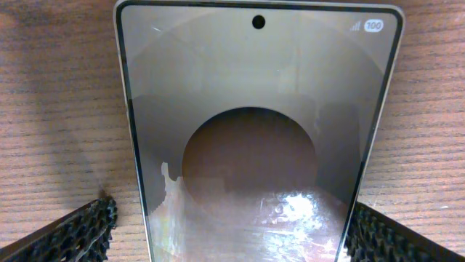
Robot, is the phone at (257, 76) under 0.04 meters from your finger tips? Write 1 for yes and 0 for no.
0
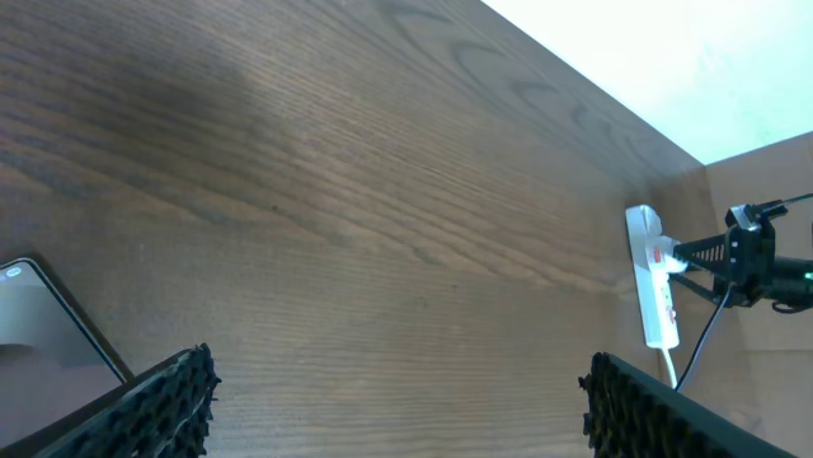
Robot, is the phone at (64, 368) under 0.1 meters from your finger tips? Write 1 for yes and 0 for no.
0
